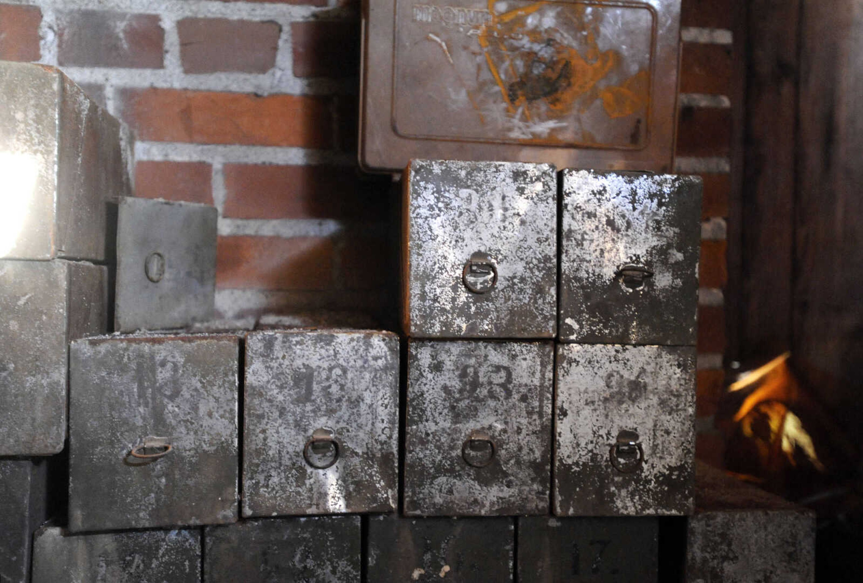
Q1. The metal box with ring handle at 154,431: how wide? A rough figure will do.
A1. 0.12 m.

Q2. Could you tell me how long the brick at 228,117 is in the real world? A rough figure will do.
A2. 0.20 m.

